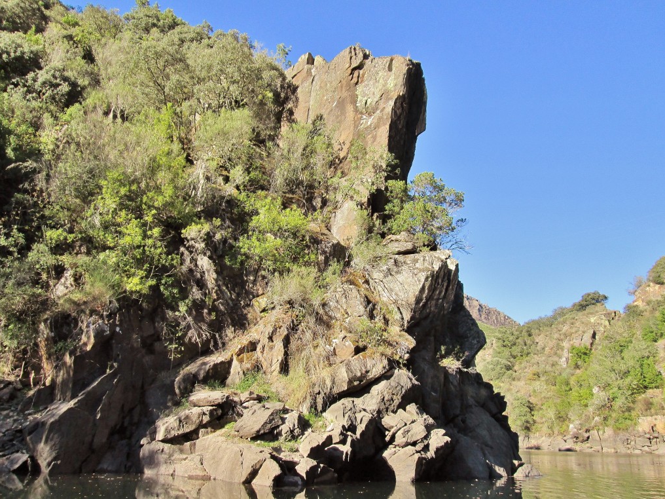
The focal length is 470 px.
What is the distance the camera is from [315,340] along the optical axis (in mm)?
16563

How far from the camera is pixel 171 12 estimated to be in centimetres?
3362

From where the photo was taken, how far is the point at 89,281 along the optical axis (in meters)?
15.4

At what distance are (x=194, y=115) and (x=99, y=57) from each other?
8733mm

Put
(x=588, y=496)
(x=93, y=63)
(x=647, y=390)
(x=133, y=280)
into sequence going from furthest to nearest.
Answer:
(x=647, y=390) → (x=93, y=63) → (x=133, y=280) → (x=588, y=496)

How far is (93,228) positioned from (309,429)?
33.6ft

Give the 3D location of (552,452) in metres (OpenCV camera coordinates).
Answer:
(25.27, 23.23, 53.50)

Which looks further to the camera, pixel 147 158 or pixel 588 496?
pixel 147 158

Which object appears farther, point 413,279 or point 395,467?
point 413,279

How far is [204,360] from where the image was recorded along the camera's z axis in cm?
1609

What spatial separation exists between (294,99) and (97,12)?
1663cm

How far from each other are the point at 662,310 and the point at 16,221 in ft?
228

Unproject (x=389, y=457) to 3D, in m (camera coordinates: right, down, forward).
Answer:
(1.69, 6.15, 13.80)

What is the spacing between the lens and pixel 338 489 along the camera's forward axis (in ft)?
38.6

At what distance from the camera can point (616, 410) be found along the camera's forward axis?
5438cm

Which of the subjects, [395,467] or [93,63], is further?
[93,63]

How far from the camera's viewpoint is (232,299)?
18.0 metres

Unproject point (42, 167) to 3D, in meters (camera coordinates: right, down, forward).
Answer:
(-10.73, -3.04, 17.23)

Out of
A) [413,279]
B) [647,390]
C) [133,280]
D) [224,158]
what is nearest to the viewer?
[133,280]

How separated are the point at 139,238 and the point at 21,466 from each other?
733cm

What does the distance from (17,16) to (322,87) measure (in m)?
19.4

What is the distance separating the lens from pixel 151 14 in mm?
32967

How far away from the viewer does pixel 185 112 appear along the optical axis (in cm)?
2416
